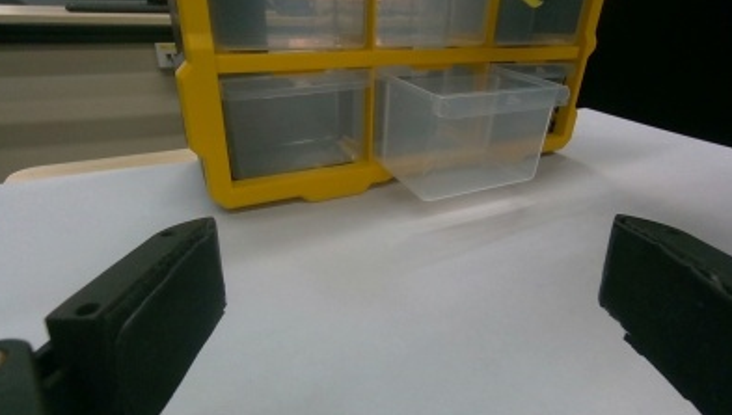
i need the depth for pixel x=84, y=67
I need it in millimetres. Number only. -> 1234
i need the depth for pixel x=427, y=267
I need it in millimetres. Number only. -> 267
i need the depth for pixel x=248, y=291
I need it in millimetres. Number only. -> 239
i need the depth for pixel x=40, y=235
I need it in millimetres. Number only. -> 280
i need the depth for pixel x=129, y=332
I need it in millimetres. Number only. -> 63
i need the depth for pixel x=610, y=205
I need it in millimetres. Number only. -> 359
